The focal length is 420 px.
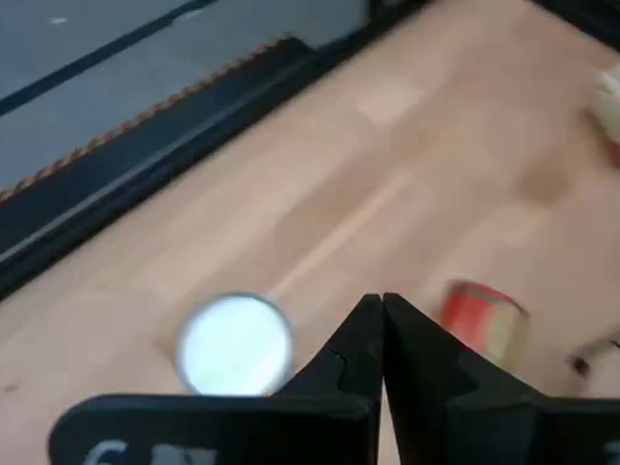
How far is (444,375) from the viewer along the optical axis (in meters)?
0.06

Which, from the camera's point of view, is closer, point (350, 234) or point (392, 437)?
point (392, 437)

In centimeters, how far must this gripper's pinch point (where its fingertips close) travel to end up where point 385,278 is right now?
27.2

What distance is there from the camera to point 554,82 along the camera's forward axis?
505 millimetres

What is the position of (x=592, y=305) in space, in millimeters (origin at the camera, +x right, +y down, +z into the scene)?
(264, 68, 369)

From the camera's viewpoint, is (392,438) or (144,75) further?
(144,75)

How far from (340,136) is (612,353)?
331mm

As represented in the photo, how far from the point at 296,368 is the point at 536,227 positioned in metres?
0.27

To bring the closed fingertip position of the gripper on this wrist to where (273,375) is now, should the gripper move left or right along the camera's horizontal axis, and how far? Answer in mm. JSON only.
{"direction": "left", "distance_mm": 39}

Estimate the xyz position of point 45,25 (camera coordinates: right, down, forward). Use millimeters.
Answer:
(-1054, -830, 1745)

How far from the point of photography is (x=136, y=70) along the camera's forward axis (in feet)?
5.42

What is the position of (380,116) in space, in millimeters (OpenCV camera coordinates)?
(79, -129, 464)

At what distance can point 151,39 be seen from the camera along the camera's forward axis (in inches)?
68.32

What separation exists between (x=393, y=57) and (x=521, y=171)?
0.21m

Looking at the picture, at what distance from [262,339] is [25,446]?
20.0 cm

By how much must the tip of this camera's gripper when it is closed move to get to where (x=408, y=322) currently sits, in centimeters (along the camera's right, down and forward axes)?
(0.2, -0.2, -2.3)

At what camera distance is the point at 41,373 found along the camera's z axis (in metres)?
0.33

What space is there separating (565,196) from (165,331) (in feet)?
1.35

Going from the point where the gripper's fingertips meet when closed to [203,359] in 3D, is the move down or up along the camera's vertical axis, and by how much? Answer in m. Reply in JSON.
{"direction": "down", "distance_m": 0.053}

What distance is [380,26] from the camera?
20.46 inches

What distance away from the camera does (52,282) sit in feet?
1.18

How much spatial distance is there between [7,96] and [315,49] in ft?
5.09

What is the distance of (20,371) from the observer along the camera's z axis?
1.075 ft

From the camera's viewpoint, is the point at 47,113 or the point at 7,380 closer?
the point at 7,380

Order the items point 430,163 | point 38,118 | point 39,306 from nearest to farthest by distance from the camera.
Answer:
point 39,306 → point 430,163 → point 38,118

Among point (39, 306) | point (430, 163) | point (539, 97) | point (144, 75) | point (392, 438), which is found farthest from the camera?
point (144, 75)

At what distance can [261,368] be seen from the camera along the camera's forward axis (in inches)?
9.55
